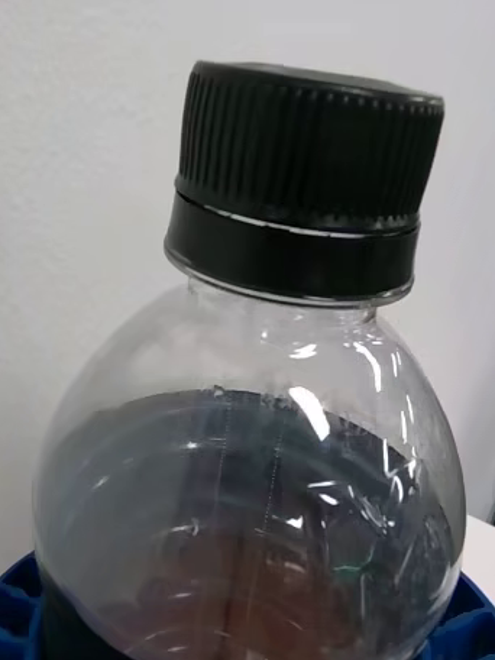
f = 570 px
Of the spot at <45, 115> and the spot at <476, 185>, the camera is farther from the spot at <476, 185>.
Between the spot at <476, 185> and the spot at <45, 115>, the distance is 367 millimeters.
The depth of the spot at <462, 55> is 362 millimeters.
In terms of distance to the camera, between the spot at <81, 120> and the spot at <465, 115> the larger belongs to the spot at <465, 115>.
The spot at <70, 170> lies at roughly 201 millimeters from the camera.
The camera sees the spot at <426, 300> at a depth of 451 millimeters.
